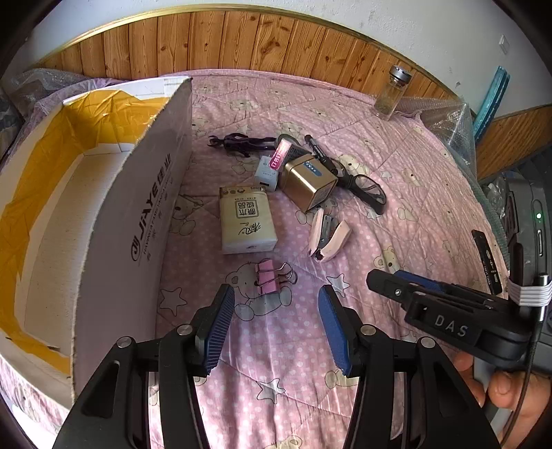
Along the camera's viewing axis, the pink stapler at x=328, y=235 is 232 mm out.
Comparing how far the pink binder clip at x=267, y=276 and the white charger at x=267, y=176 are from the camera, the nearer is the pink binder clip.
The camera is separated from the staple box at x=281, y=155 by 236 mm.
The range from the camera to the marker at x=319, y=150 is 304 mm.
The distance between the camera and the black hair clip at x=238, y=142 comes out to 297 mm.
From the viewpoint of this photo, the spot at x=106, y=175 is 231 mm away.
The tissue pack at x=247, y=221 appears at a camera distance of 212 mm.
The gold tin at x=309, y=180 lies at roughly 233 mm from the camera.
